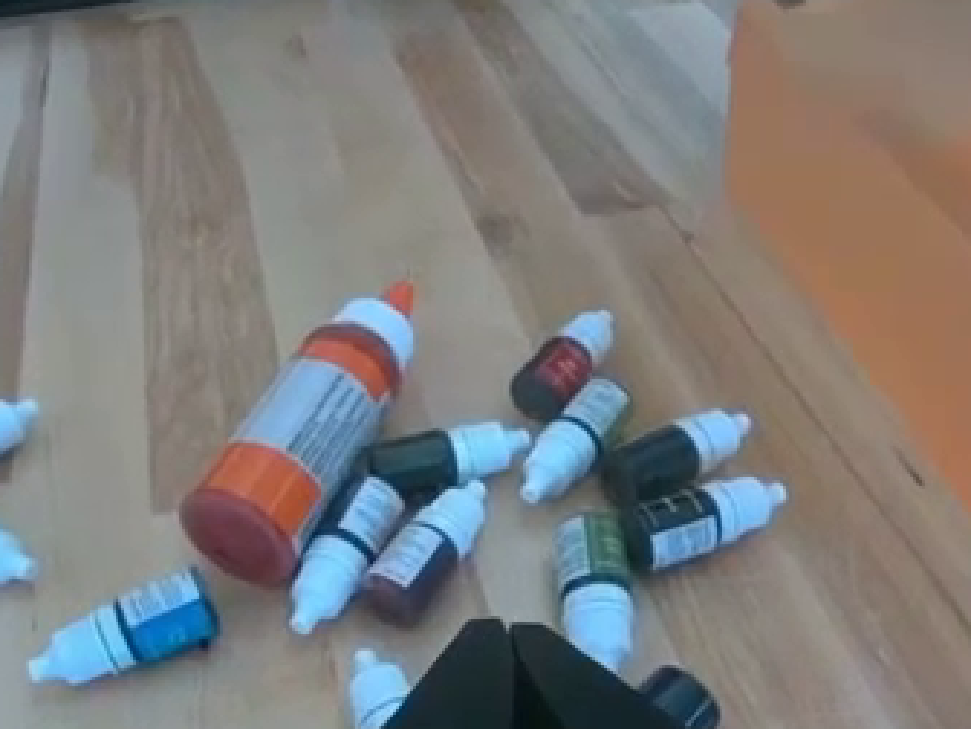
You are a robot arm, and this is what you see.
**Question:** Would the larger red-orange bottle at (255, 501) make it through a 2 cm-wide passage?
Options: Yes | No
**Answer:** No

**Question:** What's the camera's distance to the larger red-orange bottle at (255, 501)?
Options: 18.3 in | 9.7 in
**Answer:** 9.7 in

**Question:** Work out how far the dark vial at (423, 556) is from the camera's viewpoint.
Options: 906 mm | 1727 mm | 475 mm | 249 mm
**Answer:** 249 mm

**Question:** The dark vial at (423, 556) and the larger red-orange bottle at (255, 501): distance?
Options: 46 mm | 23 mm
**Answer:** 46 mm

